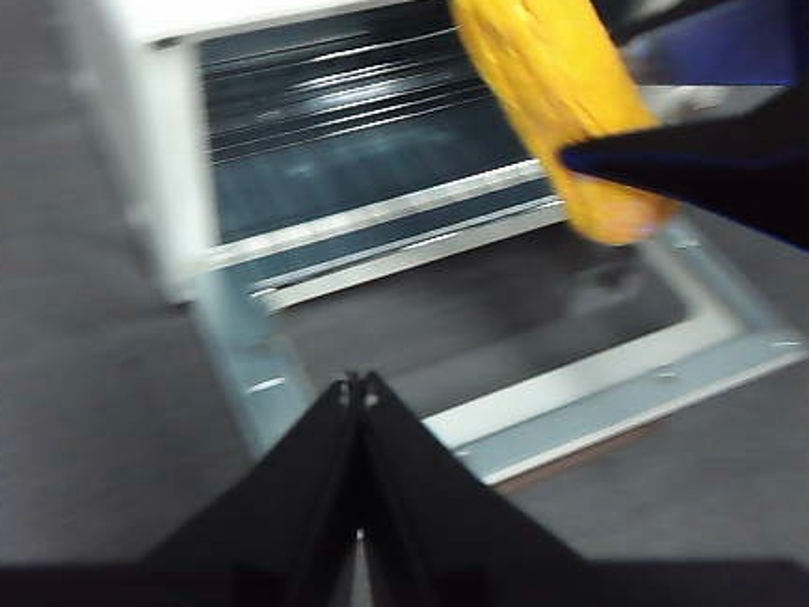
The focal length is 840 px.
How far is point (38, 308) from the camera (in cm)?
48.2
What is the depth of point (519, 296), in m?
0.509
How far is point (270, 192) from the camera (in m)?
0.497
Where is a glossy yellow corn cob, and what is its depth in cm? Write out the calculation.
Location: (540, 47)
Edge pixels: (505, 111), (613, 46)
Size in pixels = sqrt((613 - 505)**2 + (111 - 46)**2) = 126 px
Actual size ~ 4.3 cm
Distance = focal length * actual size / size in pixels = 840 * 4.3 / 126 = 28.7 cm
